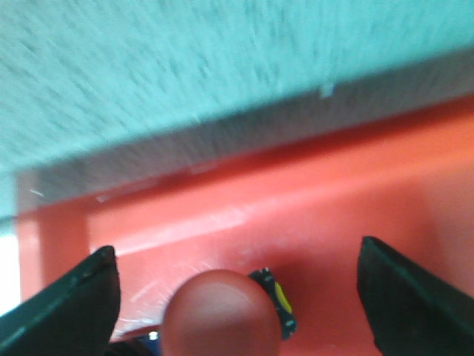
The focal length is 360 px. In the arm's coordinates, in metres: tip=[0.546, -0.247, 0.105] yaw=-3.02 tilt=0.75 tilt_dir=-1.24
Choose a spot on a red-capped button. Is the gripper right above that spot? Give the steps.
Red-capped button: pixel (215, 311)
Going straight down, the gripper lands at: (241, 268)
Error right in the image ≈ -0.007 m
Error up in the image ≈ -0.012 m
Image right, in the arm's axes = (cos(yaw), sin(yaw)) = (cos(-3.02), sin(-3.02)) = (-0.993, -0.121)
Image up, in the arm's axes = (-sin(yaw), cos(yaw)) = (0.121, -0.993)
Move = error right · image right + error up · image up = -0.007 · (-0.993, -0.121) + (-0.012) · (0.121, -0.993) = (0.005, 0.013) m
New position = tip + move = (0.546, -0.247) + (0.005, 0.013) = (0.551, -0.234) m
Distance to move = √(0.005² + 0.013²) = 0.014 m
Lined up (within 0.02 m)? 0.014 < 0.02, so yes
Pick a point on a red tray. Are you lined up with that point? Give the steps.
Red tray: pixel (334, 208)
Going straight down, the gripper lands at: (241, 268)
Error right in the image ≈ 0.035 m
Error up in the image ≈ 0.033 m
Image right, in the arm's axes = (cos(yaw), sin(yaw)) = (cos(-3.02), sin(-3.02)) = (-0.993, -0.121)
Image up, in the arm's axes = (-sin(yaw), cos(yaw)) = (0.121, -0.993)
Move = error right · image right + error up · image up = 0.035 · (-0.993, -0.121) + 0.033 · (0.121, -0.993) = (-0.031, -0.037) m
New position = tip + move = (0.546, -0.247) + (-0.031, -0.037) = (0.515, -0.284) m
Distance to move = √((-0.031)² + (-0.037)²) = 0.048 m
Lined up (within 0.02 m)? 0.048 ≥ 0.02, so no
